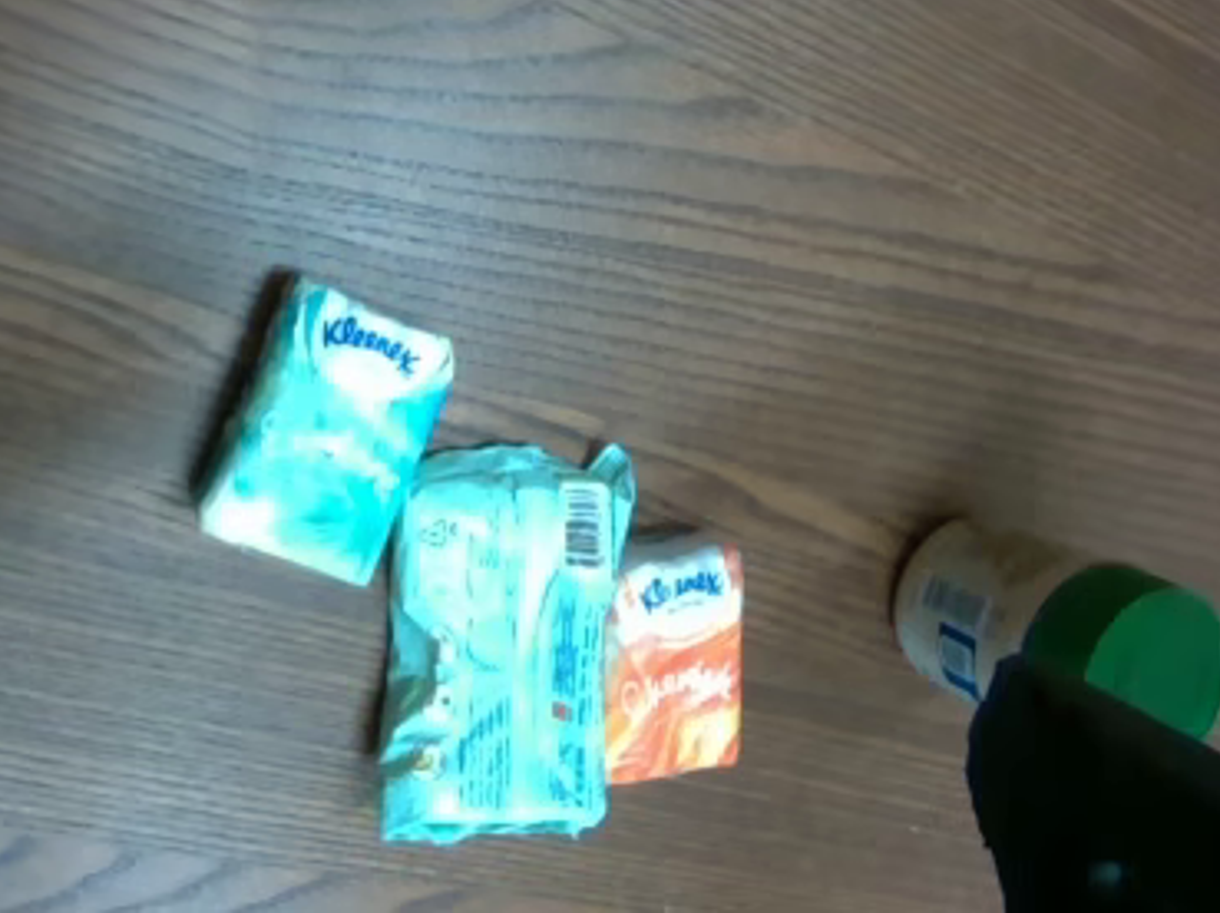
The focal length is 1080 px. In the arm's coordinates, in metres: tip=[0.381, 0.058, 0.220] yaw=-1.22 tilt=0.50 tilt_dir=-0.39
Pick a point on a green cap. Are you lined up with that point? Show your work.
Green cap: pixel (1125, 630)
Going straight down, the gripper lands at: (181, 362)
Gap right in the image ≈ 0.268 m
Gap up in the image ≈ -0.081 m
Image right, in the arm's axes = (cos(yaw), sin(yaw)) = (cos(-1.22), sin(-1.22)) = (0.344, -0.939)
Image up, in the arm's axes = (-sin(yaw), cos(yaw)) = (0.939, 0.344)
Move = gap right × image right + gap up × image up = 0.268 × (0.344, -0.939) + (-0.081) × (0.939, 0.344) = (0.016, -0.280) m
Target = tip + move = (0.381, 0.058) + (0.016, -0.280) = (0.397, -0.222) m
Length of the move = √(0.016² + (-0.280)²) = 0.280 m
Lined up (within 0.02 m)? 0.280 ≥ 0.02, so no
